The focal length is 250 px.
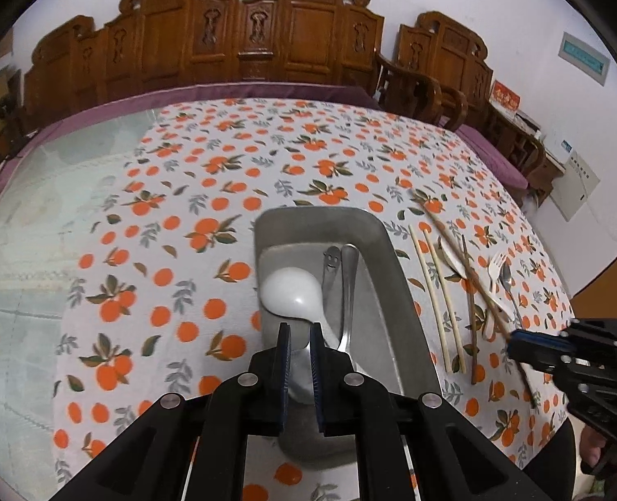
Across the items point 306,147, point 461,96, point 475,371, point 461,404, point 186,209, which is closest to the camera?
point 461,404

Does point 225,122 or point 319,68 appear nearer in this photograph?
point 225,122

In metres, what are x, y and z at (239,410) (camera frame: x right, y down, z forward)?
(-0.020, 0.047, 0.062)

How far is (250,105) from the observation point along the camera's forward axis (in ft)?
1.631

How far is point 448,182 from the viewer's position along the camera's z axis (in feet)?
1.404

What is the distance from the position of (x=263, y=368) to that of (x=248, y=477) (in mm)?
138

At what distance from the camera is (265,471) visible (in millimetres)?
135

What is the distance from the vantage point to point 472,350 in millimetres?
225

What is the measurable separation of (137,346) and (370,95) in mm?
1296

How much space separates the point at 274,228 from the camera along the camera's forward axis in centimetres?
24.0

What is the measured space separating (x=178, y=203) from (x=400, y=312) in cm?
27.9

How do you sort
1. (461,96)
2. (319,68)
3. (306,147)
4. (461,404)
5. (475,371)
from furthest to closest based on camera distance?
(319,68) → (461,96) → (306,147) → (475,371) → (461,404)

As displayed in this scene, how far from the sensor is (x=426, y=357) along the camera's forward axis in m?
0.165

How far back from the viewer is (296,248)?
264mm

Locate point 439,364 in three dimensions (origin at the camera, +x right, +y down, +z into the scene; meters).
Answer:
(0.134, 0.112, 0.211)

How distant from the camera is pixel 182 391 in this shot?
0.163m

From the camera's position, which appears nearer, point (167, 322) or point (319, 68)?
point (167, 322)

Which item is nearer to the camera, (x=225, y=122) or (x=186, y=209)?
(x=186, y=209)

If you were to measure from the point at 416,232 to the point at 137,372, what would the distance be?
35.6 centimetres

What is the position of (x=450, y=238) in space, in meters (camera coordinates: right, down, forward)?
(0.207, -0.021, 0.327)

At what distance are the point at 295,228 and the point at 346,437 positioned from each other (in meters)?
0.198

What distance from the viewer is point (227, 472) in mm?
39

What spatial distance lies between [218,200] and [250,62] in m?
1.029
